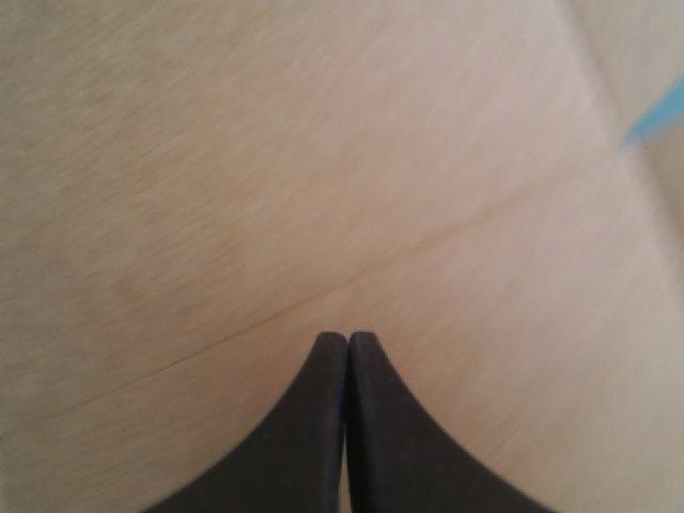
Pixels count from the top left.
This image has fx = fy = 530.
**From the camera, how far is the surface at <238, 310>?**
around 24.2 cm

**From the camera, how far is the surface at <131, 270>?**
around 24.2 cm

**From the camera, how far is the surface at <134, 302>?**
around 24.1 cm

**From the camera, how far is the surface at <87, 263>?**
around 24.2 cm

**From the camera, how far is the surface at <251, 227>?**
around 24.5 cm

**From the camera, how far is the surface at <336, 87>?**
around 25.4 cm

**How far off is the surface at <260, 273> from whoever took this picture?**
around 24.4 cm

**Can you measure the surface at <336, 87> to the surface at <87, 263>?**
around 14.1 cm

